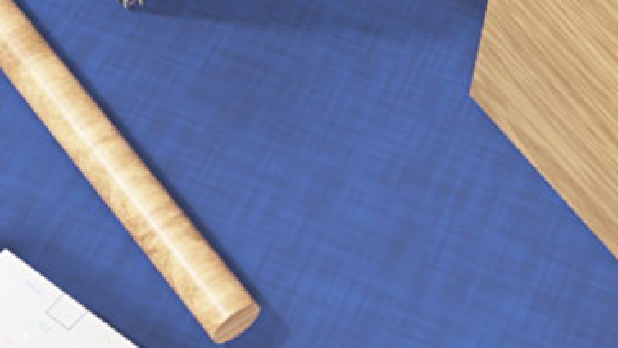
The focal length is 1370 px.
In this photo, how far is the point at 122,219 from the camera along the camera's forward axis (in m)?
0.632

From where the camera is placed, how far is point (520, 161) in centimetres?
67.0

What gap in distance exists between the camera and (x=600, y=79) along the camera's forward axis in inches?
22.60

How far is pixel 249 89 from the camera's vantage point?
0.690 meters

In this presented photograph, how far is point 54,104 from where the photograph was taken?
25.74 inches
